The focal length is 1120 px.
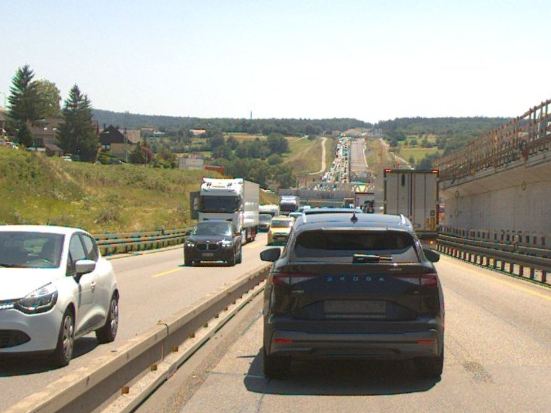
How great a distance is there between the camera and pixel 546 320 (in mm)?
17939

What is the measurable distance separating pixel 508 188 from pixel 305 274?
54.1 metres

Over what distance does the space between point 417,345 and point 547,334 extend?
19.2 ft

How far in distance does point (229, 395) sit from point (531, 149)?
3995 centimetres

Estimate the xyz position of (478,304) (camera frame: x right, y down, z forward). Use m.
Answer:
(3.94, 1.82, 21.53)

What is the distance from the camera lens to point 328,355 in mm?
10394

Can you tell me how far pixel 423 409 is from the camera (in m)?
9.28

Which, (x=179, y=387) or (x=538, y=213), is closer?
(x=179, y=387)

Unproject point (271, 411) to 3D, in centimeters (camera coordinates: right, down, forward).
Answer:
(-3, 162, 928)

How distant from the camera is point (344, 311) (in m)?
10.4

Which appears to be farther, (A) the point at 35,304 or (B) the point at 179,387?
(A) the point at 35,304

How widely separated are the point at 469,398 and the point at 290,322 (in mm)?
1772

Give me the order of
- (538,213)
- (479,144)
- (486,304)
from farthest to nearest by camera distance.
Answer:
(479,144), (538,213), (486,304)

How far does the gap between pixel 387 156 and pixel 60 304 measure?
4057cm

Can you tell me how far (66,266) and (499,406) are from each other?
19.1 ft

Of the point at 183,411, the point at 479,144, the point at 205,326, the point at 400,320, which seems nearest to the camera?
the point at 183,411

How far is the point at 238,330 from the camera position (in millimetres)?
16245

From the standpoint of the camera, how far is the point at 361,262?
33.9 ft

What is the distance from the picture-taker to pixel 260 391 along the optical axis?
10.3 m

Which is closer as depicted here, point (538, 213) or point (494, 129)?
point (538, 213)

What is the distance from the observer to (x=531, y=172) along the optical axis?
172 feet

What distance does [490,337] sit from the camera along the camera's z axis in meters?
15.2

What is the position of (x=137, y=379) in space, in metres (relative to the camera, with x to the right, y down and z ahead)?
(-1.18, 1.42, 9.75)
